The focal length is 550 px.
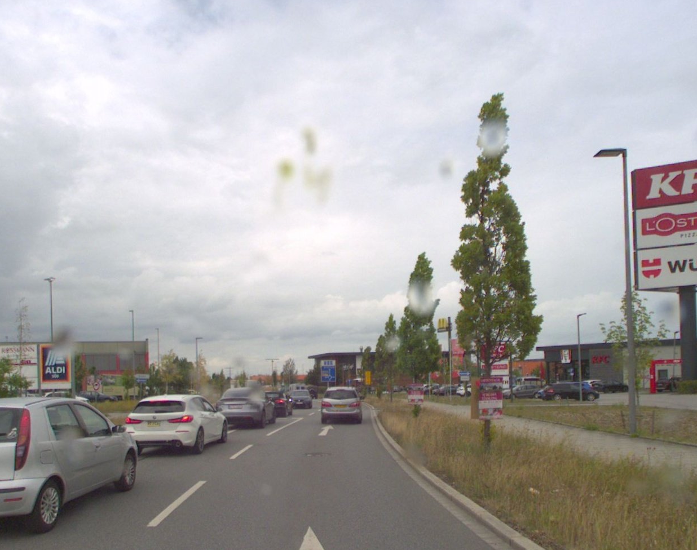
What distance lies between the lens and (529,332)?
11355 millimetres

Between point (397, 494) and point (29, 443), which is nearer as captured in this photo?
point (29, 443)

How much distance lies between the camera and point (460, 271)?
11.8 metres

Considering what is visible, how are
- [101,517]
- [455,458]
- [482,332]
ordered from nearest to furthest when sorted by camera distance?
1. [101,517]
2. [455,458]
3. [482,332]

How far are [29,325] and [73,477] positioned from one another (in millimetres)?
26179

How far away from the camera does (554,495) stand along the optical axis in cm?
635

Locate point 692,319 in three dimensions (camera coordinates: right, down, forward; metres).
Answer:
(29.21, 4.19, 50.25)

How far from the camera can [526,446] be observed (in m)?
11.6

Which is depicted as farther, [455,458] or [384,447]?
[384,447]

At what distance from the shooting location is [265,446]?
14.0 meters

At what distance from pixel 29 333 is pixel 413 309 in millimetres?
21123

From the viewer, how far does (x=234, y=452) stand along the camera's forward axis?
41.8ft

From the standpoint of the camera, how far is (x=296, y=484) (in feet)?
27.1

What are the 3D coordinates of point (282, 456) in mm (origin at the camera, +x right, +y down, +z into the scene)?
(-1509, 4029, 11822)

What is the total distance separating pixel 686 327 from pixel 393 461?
48.6m

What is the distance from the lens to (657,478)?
7.29m

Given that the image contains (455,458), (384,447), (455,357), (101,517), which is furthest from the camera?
(455,357)

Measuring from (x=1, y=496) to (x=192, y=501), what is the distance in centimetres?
254

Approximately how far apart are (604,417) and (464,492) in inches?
874

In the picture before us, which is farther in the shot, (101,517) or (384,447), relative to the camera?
(384,447)

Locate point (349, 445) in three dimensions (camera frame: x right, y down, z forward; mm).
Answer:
(12, 4445, 14040)

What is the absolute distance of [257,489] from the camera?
7828 millimetres

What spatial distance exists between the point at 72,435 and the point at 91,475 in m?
0.56
